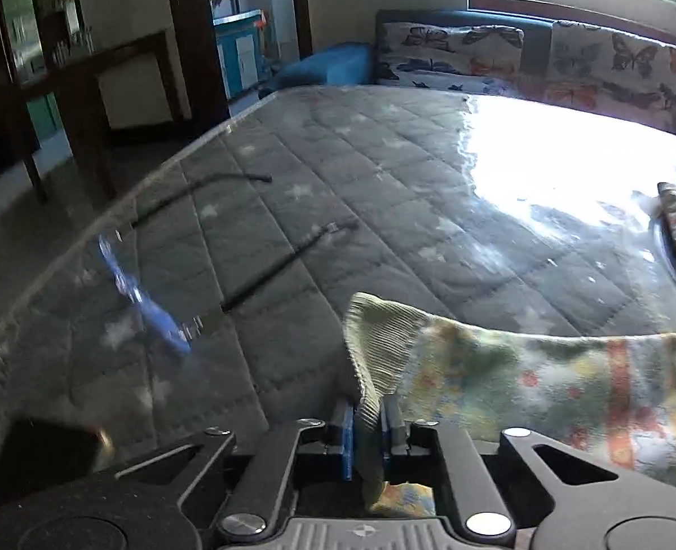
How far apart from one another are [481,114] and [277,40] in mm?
3715

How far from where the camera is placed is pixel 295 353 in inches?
8.63

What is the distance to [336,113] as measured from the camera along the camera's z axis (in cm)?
52.3

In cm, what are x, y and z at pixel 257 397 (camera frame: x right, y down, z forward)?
(-4.0, 6.0, 19.9)

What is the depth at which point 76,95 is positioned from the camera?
2.271m

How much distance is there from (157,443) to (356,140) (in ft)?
1.182

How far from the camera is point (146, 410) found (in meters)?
0.197

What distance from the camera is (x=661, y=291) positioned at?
8.85 inches

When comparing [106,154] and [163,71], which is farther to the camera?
[106,154]

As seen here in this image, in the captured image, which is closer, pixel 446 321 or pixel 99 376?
pixel 446 321

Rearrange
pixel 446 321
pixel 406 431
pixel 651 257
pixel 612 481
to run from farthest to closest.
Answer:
pixel 651 257 → pixel 446 321 → pixel 406 431 → pixel 612 481

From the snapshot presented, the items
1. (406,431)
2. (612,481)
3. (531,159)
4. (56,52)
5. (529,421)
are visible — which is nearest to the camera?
(612,481)

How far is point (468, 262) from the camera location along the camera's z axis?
10.39 inches

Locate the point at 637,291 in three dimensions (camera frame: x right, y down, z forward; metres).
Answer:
(0.198, 0.008, 0.227)

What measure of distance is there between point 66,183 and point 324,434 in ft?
10.515

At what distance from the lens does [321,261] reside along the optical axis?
0.912 feet

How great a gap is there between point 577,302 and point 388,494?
16.6 centimetres

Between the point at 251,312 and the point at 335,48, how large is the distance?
1762 millimetres

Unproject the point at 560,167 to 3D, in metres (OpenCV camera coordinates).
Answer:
(0.218, -0.110, 0.366)

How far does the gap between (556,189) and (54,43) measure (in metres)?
3.662

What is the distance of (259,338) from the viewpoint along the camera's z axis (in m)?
0.230

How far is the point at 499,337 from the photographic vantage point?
0.619 feet

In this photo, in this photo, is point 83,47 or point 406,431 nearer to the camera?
point 406,431
